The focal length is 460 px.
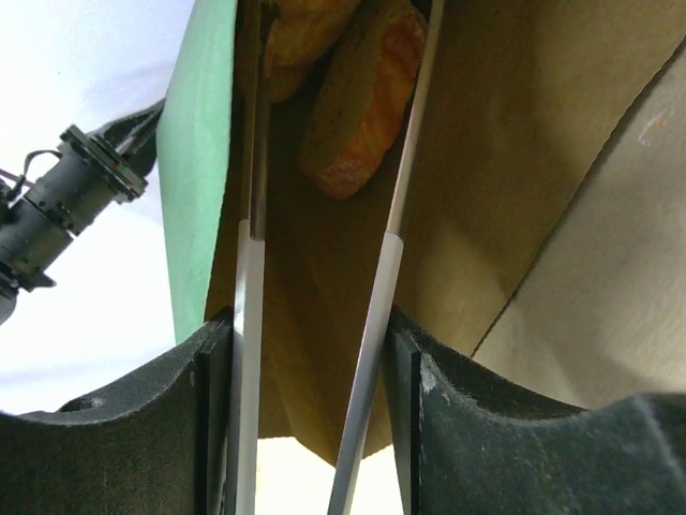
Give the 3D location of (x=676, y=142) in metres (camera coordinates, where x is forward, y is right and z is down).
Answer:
(0.114, 0.079, -0.027)

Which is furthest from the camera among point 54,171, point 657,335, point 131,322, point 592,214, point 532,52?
point 131,322

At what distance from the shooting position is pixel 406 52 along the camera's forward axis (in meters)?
0.20

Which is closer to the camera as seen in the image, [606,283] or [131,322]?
[606,283]

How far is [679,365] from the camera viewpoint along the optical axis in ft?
0.35

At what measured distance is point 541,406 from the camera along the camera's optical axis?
0.238ft

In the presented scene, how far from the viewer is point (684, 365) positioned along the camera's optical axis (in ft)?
0.35

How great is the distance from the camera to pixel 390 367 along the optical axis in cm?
12.5

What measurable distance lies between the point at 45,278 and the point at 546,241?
413 mm

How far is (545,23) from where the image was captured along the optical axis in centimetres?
15.6

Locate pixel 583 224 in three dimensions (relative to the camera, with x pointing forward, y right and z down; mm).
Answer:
(135, 68, -9)

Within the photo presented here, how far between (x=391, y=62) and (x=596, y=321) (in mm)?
133

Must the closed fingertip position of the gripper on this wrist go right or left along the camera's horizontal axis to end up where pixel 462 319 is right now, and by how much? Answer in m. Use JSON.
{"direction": "right", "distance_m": 0.056}

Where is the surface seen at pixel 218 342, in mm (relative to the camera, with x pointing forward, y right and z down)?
(108, -30, 20)

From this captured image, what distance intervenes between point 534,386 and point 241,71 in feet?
0.42

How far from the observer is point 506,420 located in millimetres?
55

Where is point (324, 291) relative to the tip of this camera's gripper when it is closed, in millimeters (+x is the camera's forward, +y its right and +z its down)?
(91, 1, 0)

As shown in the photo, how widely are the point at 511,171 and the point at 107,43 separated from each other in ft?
1.58

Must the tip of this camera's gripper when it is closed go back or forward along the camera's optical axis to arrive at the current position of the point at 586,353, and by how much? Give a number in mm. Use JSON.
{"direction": "back", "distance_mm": 20}

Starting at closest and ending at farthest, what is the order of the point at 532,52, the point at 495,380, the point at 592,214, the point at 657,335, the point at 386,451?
the point at 495,380
the point at 657,335
the point at 592,214
the point at 532,52
the point at 386,451

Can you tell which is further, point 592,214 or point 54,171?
point 54,171

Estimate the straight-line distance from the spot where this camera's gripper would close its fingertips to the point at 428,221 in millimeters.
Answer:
79

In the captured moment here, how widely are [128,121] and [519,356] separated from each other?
372mm

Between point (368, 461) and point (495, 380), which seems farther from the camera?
point (368, 461)

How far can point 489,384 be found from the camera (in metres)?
0.09

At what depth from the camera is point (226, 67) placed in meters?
0.12

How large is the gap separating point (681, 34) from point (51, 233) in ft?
1.40
